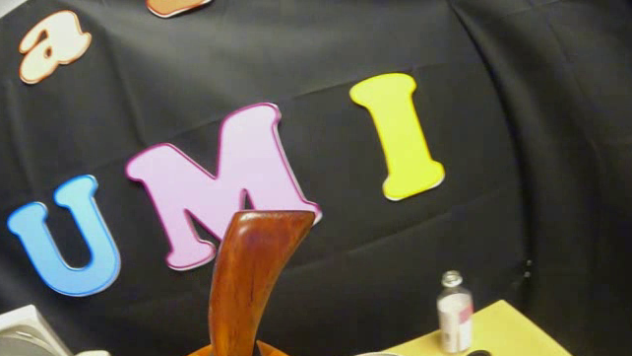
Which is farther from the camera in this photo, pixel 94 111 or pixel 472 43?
pixel 472 43

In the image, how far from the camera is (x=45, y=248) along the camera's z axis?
1.760ft

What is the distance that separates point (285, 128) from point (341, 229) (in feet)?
0.848

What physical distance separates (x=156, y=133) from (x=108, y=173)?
148 mm

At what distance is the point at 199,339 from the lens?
61.0 centimetres

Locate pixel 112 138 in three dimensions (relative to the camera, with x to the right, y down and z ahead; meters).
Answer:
(-0.430, -0.108, 0.573)

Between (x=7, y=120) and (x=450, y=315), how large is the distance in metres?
1.123

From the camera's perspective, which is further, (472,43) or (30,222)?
(472,43)

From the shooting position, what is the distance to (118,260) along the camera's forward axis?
1.892ft

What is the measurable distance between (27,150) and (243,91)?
569mm

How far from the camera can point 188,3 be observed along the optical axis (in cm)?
60.9

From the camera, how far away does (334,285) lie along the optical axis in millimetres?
647

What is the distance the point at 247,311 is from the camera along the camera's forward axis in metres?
0.097

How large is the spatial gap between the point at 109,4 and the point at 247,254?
0.870 metres

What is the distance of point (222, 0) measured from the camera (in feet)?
2.029

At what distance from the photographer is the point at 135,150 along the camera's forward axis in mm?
582

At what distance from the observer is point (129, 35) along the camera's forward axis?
57.4 centimetres

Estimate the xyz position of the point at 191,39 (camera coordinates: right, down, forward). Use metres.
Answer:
(-0.254, -0.359, 0.603)

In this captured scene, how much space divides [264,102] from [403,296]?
576 millimetres

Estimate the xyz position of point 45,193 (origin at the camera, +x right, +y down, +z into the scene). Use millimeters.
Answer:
(-628, 28, 539)
